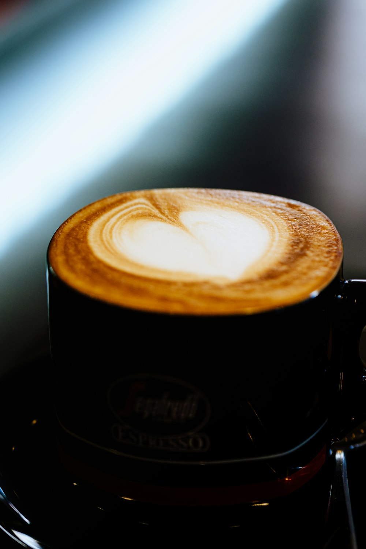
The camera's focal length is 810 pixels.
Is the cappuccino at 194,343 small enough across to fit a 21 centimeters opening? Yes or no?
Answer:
yes
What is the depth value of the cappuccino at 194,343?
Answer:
218 millimeters
